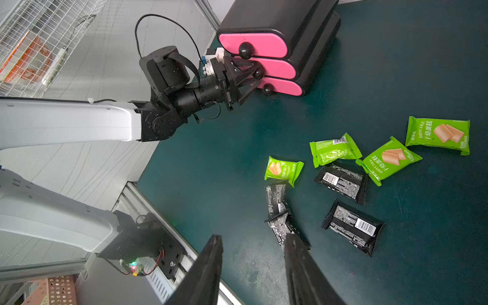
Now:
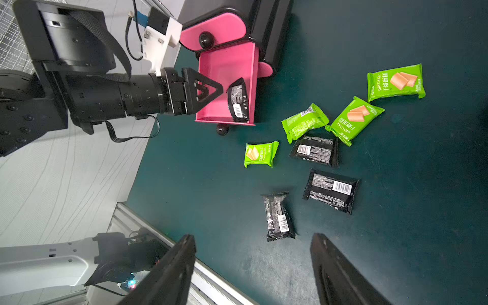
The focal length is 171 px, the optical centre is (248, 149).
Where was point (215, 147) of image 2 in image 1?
[235, 152]
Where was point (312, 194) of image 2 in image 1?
[332, 225]
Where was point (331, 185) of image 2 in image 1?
[354, 222]
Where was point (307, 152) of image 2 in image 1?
[334, 182]
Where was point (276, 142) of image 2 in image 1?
[301, 163]
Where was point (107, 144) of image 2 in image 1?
hidden
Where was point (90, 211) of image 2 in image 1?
[102, 185]
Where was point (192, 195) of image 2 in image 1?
[205, 194]
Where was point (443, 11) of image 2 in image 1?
out of view
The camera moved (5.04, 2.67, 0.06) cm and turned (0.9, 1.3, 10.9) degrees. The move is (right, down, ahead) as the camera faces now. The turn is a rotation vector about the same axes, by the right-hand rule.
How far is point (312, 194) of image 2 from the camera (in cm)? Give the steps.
Same point in image 1: (332, 225)
Lens distortion: small
With the camera's turn undone = (332, 225) rotated by (-0.9, -1.3, -10.9) degrees = (341, 210)
Disparity in x = 341 - 312 = 29 px
Pixels from centre = 341 - 248 = 93 px
Depth = (focal length * move right - pixels from centre * move ahead) / disparity = (171 * 5.04 - 93 * 0.06) / 29 = (861.84 - 5.58) / 29 = 856.26 / 29 = 29.5 cm
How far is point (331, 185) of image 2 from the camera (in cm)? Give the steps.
Same point in image 1: (354, 222)
Lens distortion: small
With the camera's turn undone = (354, 222) rotated by (-0.9, -1.3, -10.9) degrees = (361, 203)
Disparity in x = 361 - 331 = 30 px
Pixels from centre = 361 - 248 = 113 px
Depth = (focal length * move right - pixels from centre * move ahead) / disparity = (171 * 5.04 - 113 * 0.06) / 30 = (861.84 - 6.78) / 30 = 855.06 / 30 = 28.5 cm
